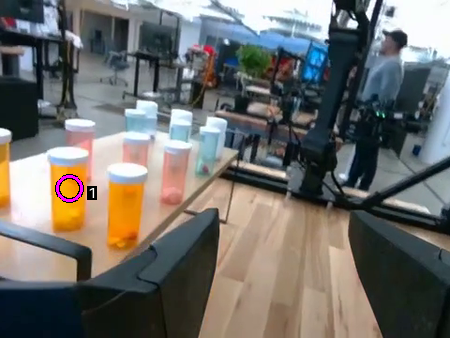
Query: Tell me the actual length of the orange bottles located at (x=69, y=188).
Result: At full length, the orange bottles located at (x=69, y=188) measures close to 0.065 m.
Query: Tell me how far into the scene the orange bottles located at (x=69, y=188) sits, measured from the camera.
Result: The orange bottles located at (x=69, y=188) lies at roughly 0.225 m from the camera.
